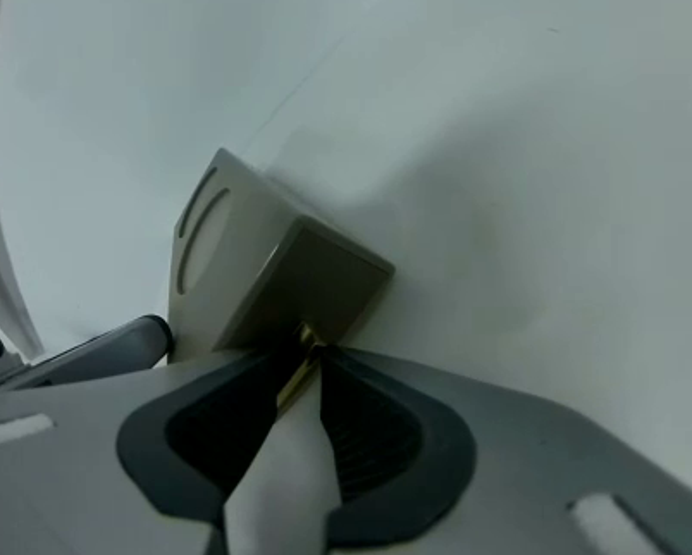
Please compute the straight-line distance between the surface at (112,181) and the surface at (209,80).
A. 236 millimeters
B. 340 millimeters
B. 340 millimeters
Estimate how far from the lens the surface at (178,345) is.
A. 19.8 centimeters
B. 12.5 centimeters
B. 12.5 centimeters
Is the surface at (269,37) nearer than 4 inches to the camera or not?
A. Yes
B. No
B. No
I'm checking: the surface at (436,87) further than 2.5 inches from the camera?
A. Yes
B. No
A. Yes
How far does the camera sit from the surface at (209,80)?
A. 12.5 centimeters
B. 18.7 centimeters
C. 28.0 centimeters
C. 28.0 centimeters
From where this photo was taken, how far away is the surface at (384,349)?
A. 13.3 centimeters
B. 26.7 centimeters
A. 13.3 centimeters
